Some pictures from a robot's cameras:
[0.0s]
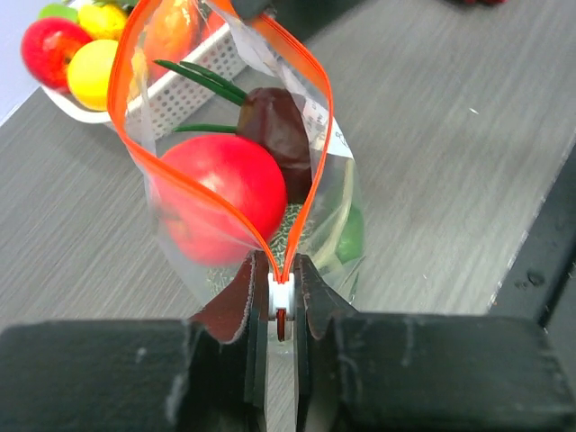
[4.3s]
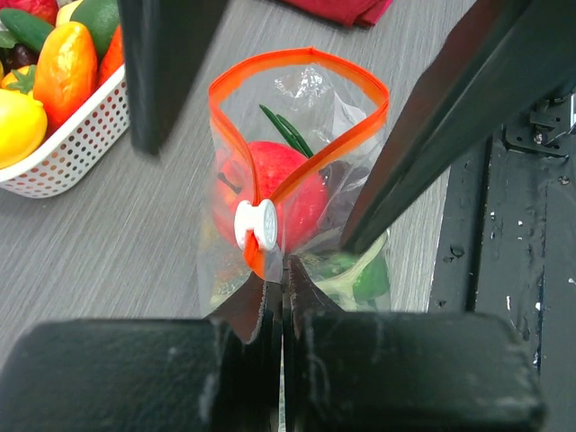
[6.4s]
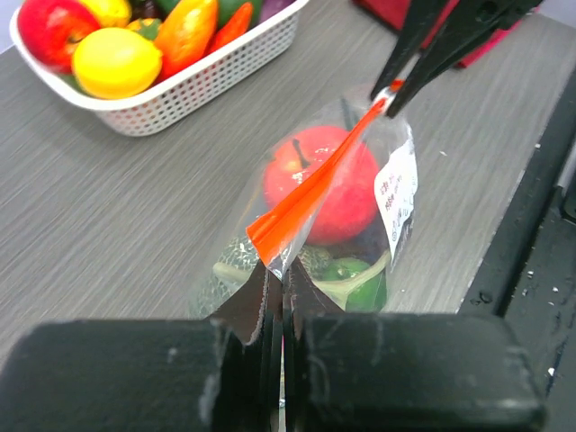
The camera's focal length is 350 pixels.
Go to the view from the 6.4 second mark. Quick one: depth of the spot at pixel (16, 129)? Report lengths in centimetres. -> 45.4
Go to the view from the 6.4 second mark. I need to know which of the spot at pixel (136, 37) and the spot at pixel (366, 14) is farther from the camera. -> spot at pixel (366, 14)
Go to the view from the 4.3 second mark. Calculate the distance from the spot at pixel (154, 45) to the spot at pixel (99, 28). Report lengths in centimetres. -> 36.3
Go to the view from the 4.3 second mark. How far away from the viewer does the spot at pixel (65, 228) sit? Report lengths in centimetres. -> 39.3
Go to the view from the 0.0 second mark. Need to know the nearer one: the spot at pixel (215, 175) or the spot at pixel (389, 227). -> spot at pixel (215, 175)
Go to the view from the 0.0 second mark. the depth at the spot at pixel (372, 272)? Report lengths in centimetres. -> 33.9
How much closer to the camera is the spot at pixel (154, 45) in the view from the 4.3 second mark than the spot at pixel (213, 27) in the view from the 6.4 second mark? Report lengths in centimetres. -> 30.8
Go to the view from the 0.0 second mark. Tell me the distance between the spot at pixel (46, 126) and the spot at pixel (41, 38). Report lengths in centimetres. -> 19.4
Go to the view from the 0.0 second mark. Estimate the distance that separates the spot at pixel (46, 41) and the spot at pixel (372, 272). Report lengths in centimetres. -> 41.1
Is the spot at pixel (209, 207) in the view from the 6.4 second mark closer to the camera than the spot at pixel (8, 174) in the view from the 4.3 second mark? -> no
